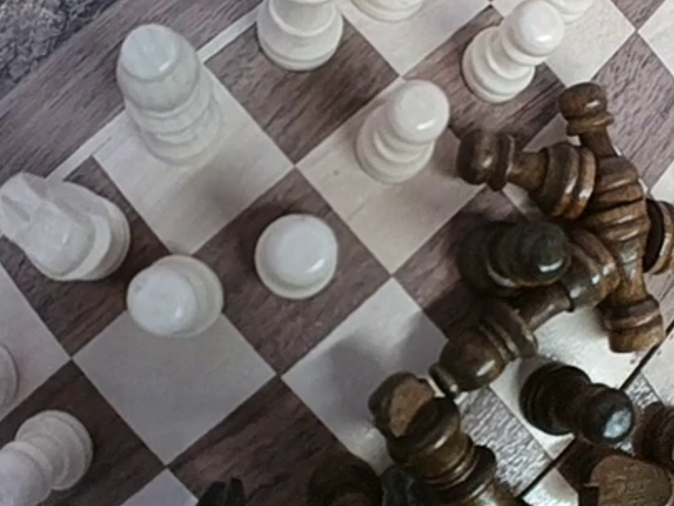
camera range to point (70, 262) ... 7.8 cm
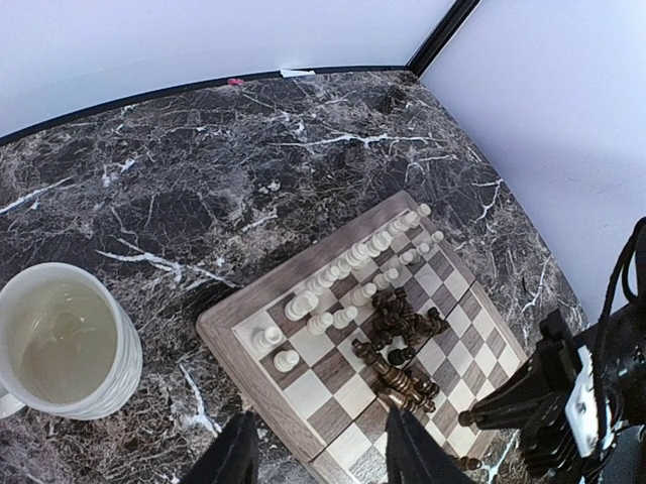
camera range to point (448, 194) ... 49.1 cm
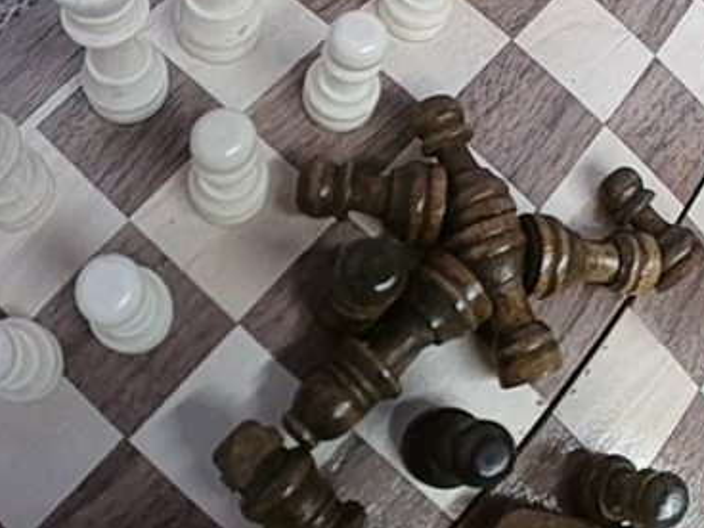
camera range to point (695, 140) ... 15.3 cm
